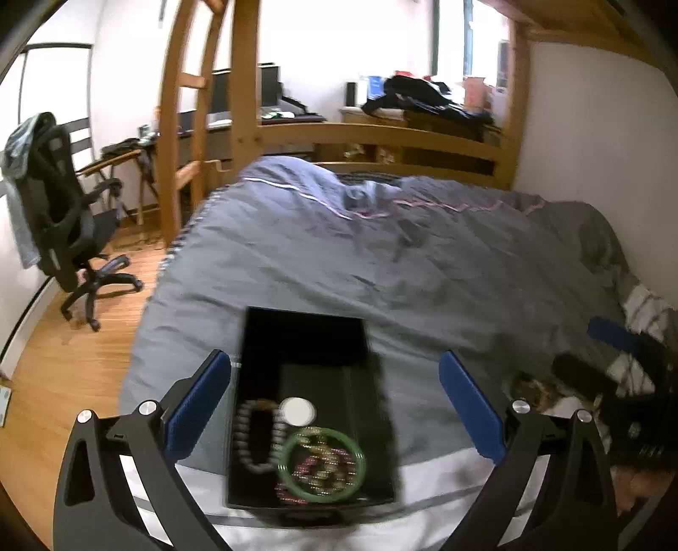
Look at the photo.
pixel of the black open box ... (x=305, y=339)
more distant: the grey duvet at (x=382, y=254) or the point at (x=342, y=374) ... grey duvet at (x=382, y=254)
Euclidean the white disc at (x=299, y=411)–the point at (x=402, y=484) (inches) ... 4.8
